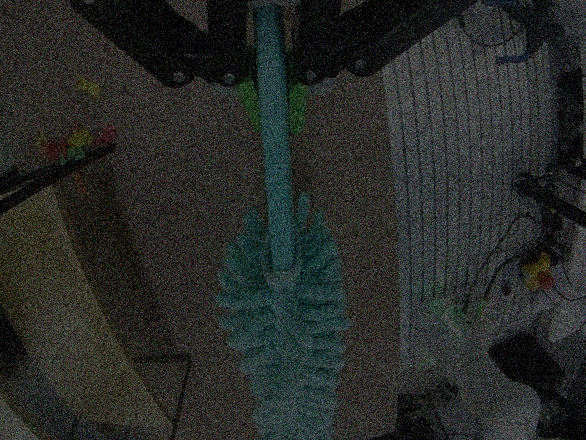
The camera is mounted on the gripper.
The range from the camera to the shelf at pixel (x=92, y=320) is 0.331 metres.
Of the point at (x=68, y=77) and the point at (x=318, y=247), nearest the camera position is the point at (x=318, y=247).
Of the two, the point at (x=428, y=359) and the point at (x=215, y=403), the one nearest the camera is the point at (x=215, y=403).
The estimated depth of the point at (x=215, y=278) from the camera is 0.503 metres.
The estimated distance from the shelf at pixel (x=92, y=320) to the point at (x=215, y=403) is 0.406 metres.
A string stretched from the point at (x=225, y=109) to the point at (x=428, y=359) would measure 0.787 metres.
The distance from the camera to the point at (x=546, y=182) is 0.548 metres.
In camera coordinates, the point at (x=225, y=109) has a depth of 0.417 metres.
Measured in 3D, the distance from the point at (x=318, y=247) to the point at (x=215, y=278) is 0.384 metres.
